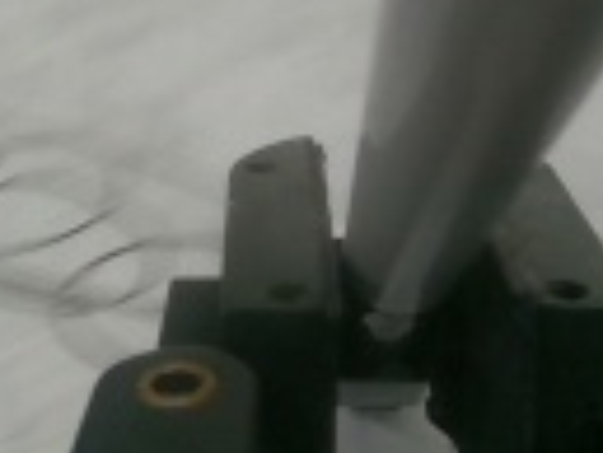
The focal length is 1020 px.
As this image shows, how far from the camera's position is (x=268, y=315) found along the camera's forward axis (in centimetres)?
7.7

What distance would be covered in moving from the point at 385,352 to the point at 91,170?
3.02 inches

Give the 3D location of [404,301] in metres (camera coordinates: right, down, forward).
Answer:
(0.009, 0.006, 0.088)

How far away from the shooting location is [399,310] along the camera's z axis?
3.57 inches

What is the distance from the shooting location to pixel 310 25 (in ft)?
0.478

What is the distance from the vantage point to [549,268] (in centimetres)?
7.9

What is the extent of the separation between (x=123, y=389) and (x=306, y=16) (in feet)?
0.287

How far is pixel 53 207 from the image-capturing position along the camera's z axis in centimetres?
16.0

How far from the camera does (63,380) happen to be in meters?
0.149

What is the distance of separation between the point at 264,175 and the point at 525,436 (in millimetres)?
37

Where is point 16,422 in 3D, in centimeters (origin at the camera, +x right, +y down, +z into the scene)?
(-4.2, 2.9, 15.1)

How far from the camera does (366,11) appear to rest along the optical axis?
0.467ft

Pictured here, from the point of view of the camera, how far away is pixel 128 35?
6.39 inches

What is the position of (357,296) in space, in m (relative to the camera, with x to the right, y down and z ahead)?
(0.005, 0.006, 0.091)

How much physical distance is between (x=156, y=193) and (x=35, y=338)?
0.094 feet

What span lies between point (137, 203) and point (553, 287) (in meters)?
0.087

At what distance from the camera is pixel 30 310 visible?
0.156 meters
